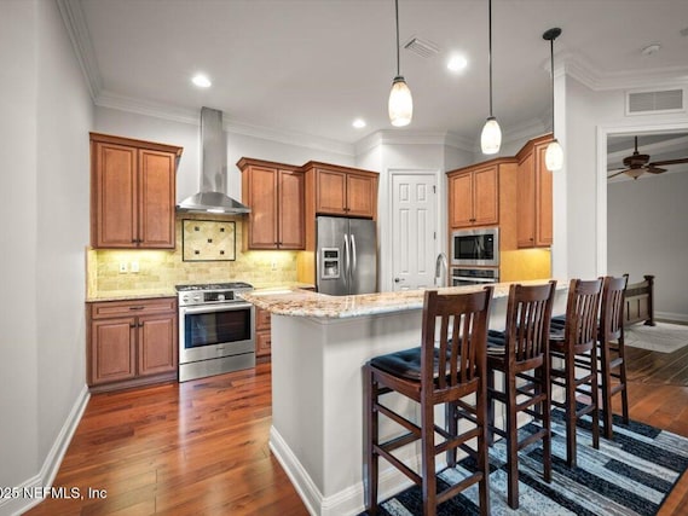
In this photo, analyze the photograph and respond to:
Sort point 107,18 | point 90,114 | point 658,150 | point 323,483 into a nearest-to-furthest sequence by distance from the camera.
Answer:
point 323,483 < point 107,18 < point 90,114 < point 658,150

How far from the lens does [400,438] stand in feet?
5.91

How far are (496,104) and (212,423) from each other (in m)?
4.35

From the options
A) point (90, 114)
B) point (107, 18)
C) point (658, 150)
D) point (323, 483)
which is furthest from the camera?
point (658, 150)

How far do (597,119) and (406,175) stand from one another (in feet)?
7.53

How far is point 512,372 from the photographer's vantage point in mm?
1649

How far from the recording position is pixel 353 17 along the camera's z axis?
249 cm

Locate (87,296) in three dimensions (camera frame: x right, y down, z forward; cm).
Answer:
(-237, 36, 326)

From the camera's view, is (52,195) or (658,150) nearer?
(52,195)

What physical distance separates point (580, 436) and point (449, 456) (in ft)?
3.46

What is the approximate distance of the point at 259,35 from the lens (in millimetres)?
2743

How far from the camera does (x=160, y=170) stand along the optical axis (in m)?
3.76

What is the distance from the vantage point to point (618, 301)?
2378mm

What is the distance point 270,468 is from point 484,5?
3.38 meters

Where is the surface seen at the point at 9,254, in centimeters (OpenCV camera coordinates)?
(-167, -2, 177)

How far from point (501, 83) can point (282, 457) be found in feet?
12.7

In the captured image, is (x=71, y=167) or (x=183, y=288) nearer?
(x=71, y=167)

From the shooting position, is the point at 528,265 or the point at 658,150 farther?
the point at 658,150

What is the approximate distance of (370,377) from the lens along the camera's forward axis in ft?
5.47

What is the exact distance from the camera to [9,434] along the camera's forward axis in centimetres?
175

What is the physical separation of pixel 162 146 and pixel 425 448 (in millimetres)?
3837

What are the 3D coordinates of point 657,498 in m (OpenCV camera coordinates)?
(1.62, 1.25, 1.66)

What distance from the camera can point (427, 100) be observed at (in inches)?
150
